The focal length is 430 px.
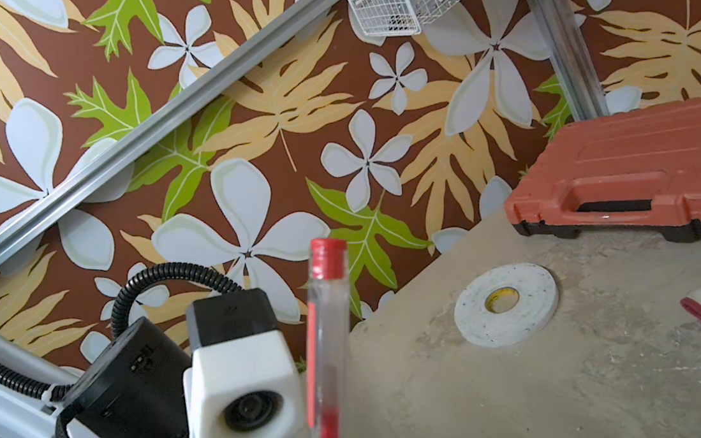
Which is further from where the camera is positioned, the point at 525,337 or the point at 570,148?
the point at 570,148

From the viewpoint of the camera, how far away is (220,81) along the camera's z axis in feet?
1.83

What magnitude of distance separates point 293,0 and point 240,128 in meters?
0.18

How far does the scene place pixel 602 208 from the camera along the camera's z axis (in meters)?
0.54

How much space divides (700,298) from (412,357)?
0.966 feet

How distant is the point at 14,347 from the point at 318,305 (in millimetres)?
311

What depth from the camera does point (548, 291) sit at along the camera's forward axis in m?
0.51

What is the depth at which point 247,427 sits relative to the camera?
14.0cm

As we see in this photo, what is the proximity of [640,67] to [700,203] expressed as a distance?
32.3 cm

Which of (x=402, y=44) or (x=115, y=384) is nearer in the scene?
(x=115, y=384)

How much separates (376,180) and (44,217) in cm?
46.6

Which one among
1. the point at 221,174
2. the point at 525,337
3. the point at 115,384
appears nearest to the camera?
the point at 115,384

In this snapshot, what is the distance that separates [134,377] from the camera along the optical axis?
199mm

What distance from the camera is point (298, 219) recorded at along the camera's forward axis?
0.66 metres

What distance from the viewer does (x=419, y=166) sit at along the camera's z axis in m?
0.71

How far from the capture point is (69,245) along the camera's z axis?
0.55 m

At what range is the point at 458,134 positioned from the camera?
72.5 cm

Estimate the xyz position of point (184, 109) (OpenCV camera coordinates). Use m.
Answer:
(-0.218, -0.132, 0.549)

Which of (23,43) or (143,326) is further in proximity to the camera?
(23,43)

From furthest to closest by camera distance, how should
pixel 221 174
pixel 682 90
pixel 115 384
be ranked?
pixel 682 90 → pixel 221 174 → pixel 115 384

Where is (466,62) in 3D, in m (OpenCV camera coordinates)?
(0.180, -0.229, 0.705)

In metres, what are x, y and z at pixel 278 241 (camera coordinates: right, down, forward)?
(-0.113, 0.034, 0.656)

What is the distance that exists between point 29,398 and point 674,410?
474mm
